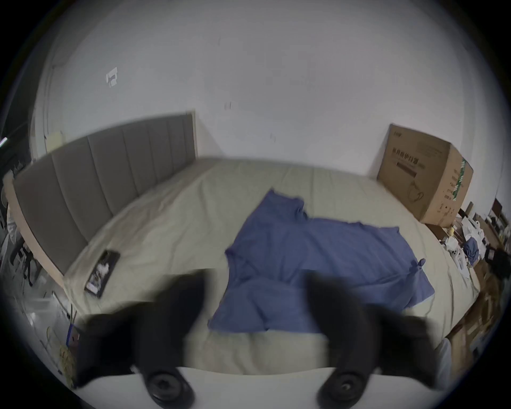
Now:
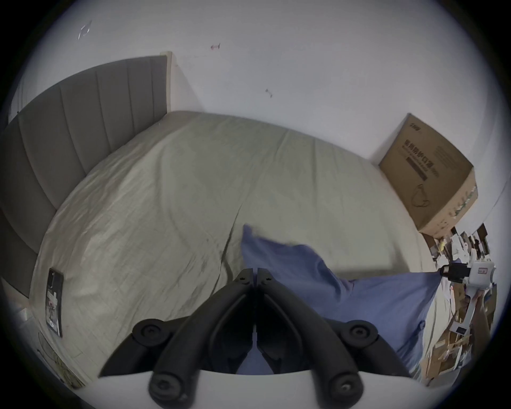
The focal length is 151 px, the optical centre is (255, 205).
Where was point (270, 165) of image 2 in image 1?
[278, 188]
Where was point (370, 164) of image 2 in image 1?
[366, 178]
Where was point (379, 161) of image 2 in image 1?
[376, 174]
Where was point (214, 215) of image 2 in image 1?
[242, 215]
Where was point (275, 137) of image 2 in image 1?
[281, 170]
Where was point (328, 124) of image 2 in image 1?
[323, 153]
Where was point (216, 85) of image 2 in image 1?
[232, 135]
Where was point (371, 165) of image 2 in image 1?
[369, 179]
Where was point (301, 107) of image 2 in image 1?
[299, 144]
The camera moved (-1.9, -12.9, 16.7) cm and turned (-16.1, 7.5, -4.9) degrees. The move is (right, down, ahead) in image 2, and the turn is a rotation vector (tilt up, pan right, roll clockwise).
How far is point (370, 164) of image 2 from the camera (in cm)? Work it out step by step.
In image 1: (366, 178)
Lens distortion: too large to triangulate
Depth ≈ 80.1 cm
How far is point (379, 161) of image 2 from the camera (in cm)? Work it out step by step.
In image 1: (376, 174)
Lens distortion: too large to triangulate
Depth ≈ 86.4 cm
